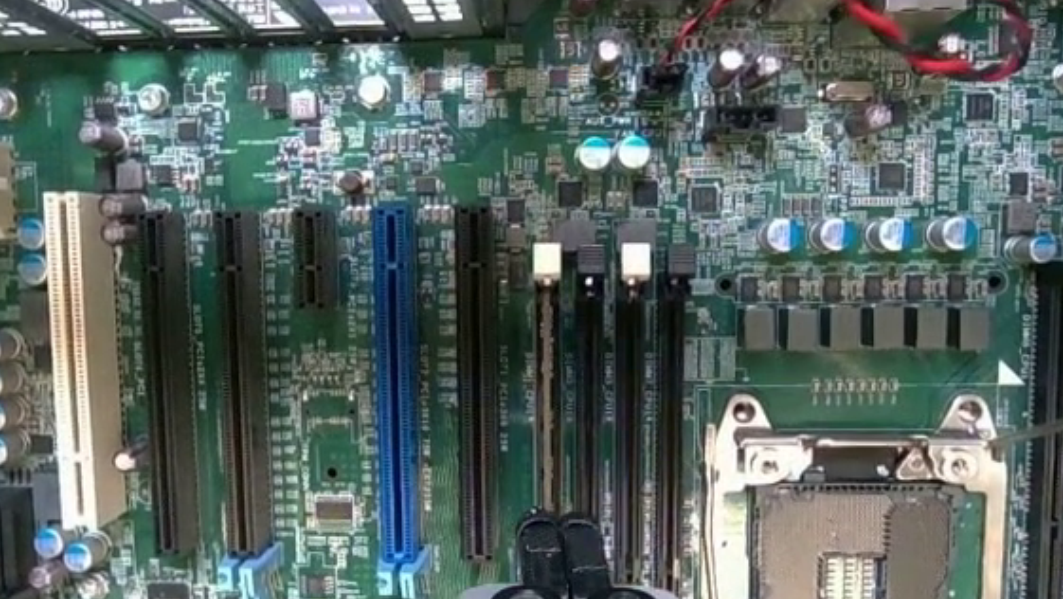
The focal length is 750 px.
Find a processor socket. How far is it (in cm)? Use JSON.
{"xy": [851, 556], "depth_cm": 19.1}
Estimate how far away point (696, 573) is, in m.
0.193
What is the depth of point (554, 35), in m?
0.187
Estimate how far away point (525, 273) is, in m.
0.191
